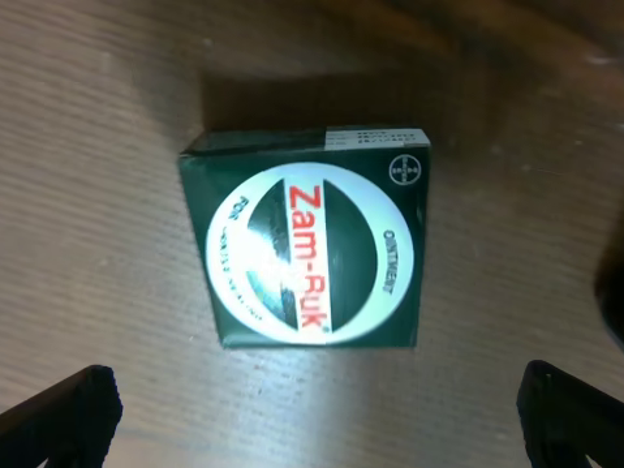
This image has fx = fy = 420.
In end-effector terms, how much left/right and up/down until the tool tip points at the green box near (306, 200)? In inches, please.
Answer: Right: 0.0 inches, up: 1.3 inches.
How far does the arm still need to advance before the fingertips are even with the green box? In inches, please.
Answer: 1.1 inches.
